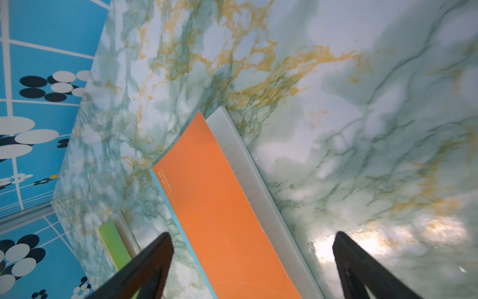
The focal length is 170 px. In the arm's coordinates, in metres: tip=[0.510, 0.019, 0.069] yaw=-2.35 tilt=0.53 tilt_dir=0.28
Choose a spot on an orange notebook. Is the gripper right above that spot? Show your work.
Orange notebook: pixel (241, 269)
Where the gripper would land: (276, 197)
Error right in the image ≈ -0.033 m
Error up in the image ≈ -0.083 m
Image right, in the arm's axes = (cos(yaw), sin(yaw)) = (cos(-2.35), sin(-2.35)) = (-0.703, -0.711)
Image up, in the arm's axes = (-sin(yaw), cos(yaw)) = (0.711, -0.703)
Move = error right * image right + error up * image up = -0.033 * (-0.703, -0.711) + (-0.083) * (0.711, -0.703) = (-0.036, 0.082) m
Goal = tip + move = (0.510, 0.019) + (-0.036, 0.082) = (0.474, 0.101) m
Distance to move = sqrt((-0.036)^2 + 0.082^2) = 0.090 m
Lined up (within 0.02 m)? 0.090 >= 0.02, so no
